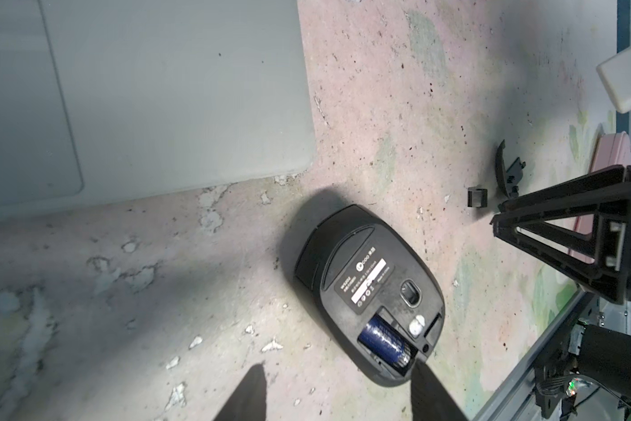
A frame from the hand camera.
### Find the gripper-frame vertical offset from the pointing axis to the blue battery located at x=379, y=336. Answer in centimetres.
You'd move 2.6 centimetres down.

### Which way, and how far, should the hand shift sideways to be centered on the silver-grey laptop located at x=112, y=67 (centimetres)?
That's 6.9 centimetres to the left.

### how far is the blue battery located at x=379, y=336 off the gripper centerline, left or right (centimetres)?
It's 1.9 centimetres to the right.

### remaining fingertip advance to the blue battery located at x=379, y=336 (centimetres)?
That'd be 3.3 centimetres.

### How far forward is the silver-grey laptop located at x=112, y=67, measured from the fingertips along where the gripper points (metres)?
Close to 0.037 metres.

